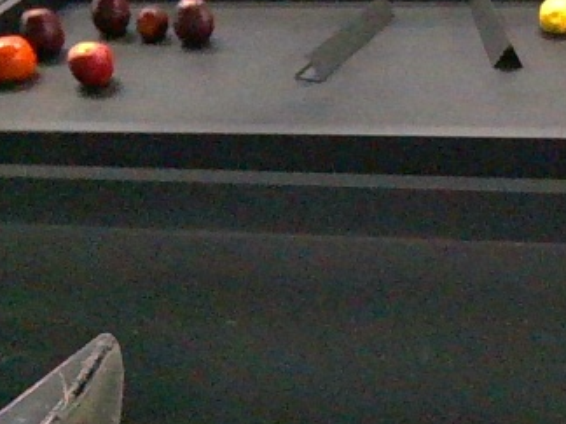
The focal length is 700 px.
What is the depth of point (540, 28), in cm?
134.4
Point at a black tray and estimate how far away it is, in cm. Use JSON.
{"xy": [402, 382], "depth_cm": 62.3}
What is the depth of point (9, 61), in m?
1.146
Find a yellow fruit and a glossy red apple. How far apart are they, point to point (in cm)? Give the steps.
Yellow fruit: pixel (556, 9), depth: about 130.3 cm
Glossy red apple: pixel (91, 56), depth: about 112.0 cm
Gap in the image plane: about 81.5 cm
Depth gap = 130.3 - 112.0 = 18.3 cm
Straight-line distance = sqrt(gap in the image plane^2 + depth gap^2) = sqrt(81.5^2 + 18.3^2) = 83.5 cm
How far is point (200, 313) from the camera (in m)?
0.703
